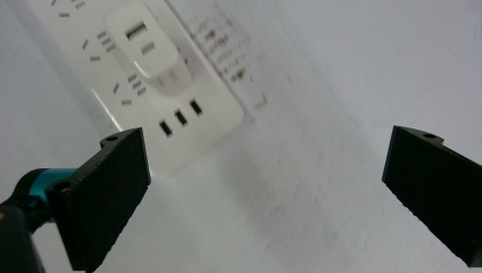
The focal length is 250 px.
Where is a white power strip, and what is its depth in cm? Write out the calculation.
Pixel: (187, 116)
Edge pixels: (93, 91), (182, 27)
Apparent size = √((182 - 93)² + (91 - 27)²) = 110 px
Actual size ≈ 8.4 cm
Depth = focal length × actual size / apparent size = 250 × 8.4 / 110 = 19.1 cm
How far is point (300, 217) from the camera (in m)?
0.218
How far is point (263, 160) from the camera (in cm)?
22.0
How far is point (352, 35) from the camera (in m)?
0.237
